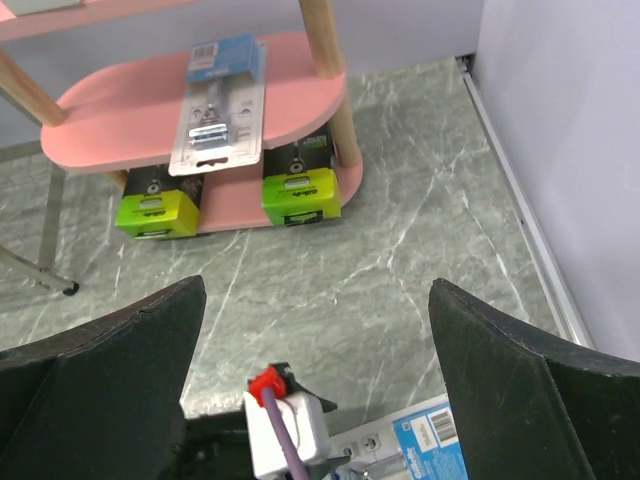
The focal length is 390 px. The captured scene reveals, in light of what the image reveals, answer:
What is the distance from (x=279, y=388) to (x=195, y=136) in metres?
0.291

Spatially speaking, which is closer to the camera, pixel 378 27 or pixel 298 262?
pixel 298 262

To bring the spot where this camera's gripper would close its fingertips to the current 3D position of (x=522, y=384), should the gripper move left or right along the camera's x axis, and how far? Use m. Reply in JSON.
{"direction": "right", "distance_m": 0.043}

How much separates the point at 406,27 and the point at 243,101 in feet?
1.189

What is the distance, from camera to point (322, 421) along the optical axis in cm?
26.2

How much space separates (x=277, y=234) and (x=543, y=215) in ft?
1.247

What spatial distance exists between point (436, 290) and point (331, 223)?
1.473 ft

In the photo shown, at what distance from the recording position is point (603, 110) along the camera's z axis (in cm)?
38.8

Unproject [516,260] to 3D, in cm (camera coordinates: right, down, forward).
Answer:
(24.5, 2.9, 50.7)

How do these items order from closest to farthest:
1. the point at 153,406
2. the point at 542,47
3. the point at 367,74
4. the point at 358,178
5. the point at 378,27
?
the point at 153,406 → the point at 542,47 → the point at 358,178 → the point at 378,27 → the point at 367,74

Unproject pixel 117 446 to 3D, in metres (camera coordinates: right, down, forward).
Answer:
(-0.048, 0.048, 0.089)

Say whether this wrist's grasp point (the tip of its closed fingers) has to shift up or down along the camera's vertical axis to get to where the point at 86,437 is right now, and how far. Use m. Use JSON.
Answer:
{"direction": "down", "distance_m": 0.022}

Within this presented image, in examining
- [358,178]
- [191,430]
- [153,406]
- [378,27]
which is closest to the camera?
[153,406]

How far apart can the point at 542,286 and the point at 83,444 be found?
0.517 metres

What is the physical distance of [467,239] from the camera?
53.3cm

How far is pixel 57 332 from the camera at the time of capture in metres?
0.584

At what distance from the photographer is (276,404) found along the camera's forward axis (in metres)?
0.249

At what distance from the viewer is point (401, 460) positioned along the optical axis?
0.426 m

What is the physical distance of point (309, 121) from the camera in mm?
420

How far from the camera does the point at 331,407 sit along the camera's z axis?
1.328 feet

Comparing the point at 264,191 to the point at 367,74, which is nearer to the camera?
the point at 264,191

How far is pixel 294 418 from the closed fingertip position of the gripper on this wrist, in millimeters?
140

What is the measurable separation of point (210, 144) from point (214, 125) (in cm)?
2.1

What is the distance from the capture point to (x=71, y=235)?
2.194ft

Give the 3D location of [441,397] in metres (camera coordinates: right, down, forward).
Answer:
(0.131, 0.183, 0.448)

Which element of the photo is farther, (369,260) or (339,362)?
(369,260)

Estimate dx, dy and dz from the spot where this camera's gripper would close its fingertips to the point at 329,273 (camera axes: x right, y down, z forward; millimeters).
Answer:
(8, 31, 398)
